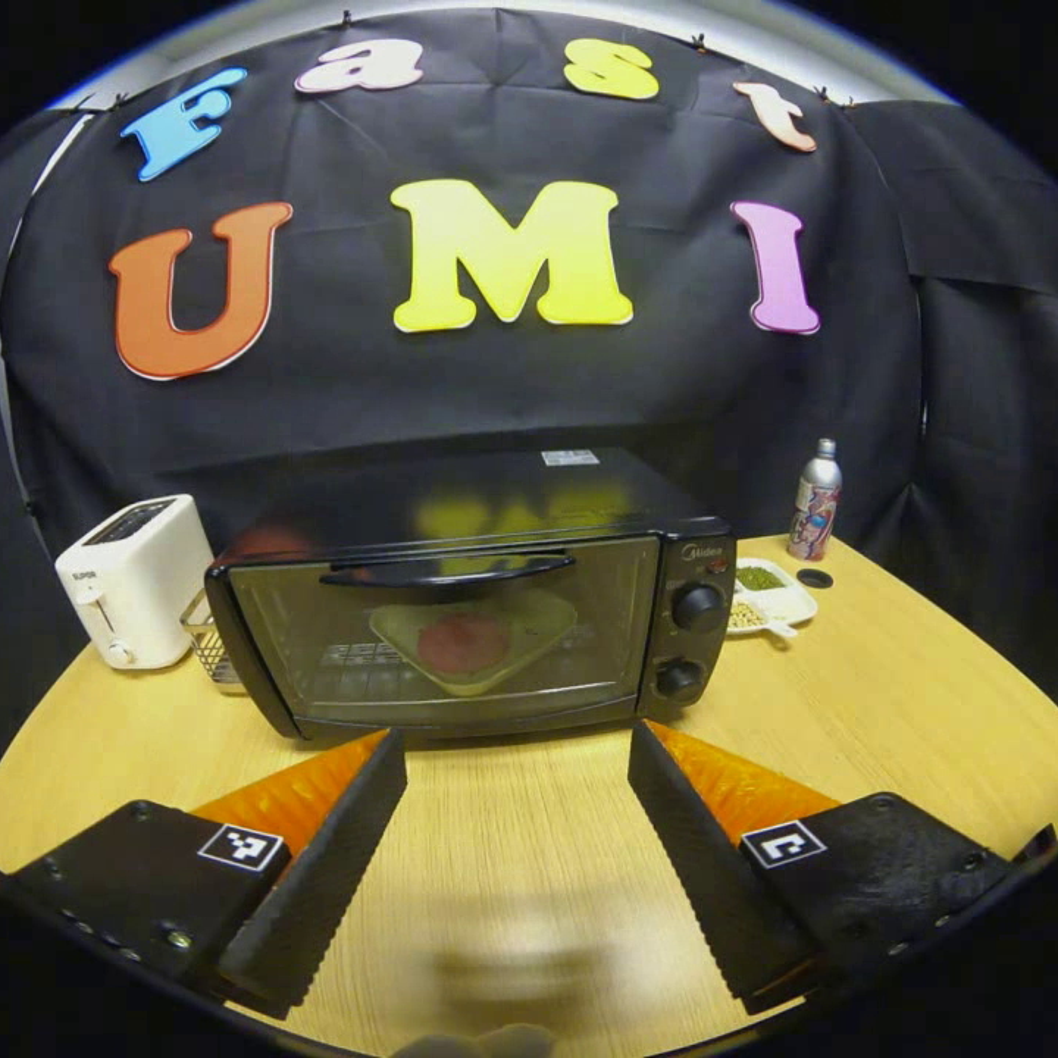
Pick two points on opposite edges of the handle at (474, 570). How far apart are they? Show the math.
Physical span ~ 13.0 cm
Edges: (319, 579), (566, 566)
Apparent span = sqrt((566 - 319)**2 + (579 - 566)**2) = 247 px
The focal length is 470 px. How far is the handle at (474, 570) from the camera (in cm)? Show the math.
Distance = focal length * physical span / apparent span = 470 * 13.0 / 247 = 24.7 cm
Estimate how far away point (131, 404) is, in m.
0.46
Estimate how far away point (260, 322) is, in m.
0.47
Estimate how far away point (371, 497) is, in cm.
32.8
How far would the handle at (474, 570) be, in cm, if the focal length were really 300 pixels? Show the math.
Distance = focal length * physical span / apparent span = 300 * 13.0 / 247 = 15.8 cm
